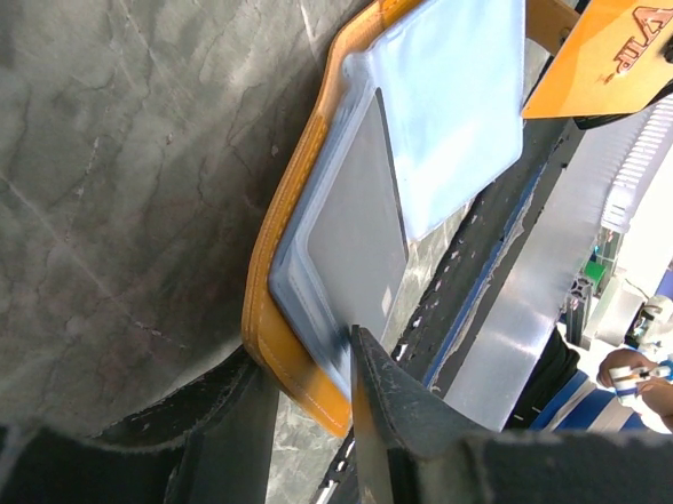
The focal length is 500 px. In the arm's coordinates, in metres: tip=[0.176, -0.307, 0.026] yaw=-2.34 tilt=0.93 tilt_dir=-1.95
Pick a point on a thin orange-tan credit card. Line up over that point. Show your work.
Thin orange-tan credit card: pixel (608, 73)
Spot straight below the gripper: (315, 335)
Error right in the picture ≈ 0.121 m
Error up in the picture ≈ 0.062 m
Picture right, in the arm's axes = (cos(yaw), sin(yaw)) = (cos(-2.34), sin(-2.34)) = (-0.696, -0.718)
Picture up, in the arm's axes = (-sin(yaw), cos(yaw)) = (0.718, -0.696)
Move = error right × picture right + error up × picture up = 0.121 × (-0.696, -0.718) + 0.062 × (0.718, -0.696) = (-0.040, -0.130) m
New position = tip + move = (0.176, -0.307) + (-0.040, -0.130) = (0.136, -0.437) m
Distance to move = √((-0.040)² + (-0.130)²) = 0.136 m
Already lined up (within 0.02 m)? 0.136 ≥ 0.02, so no
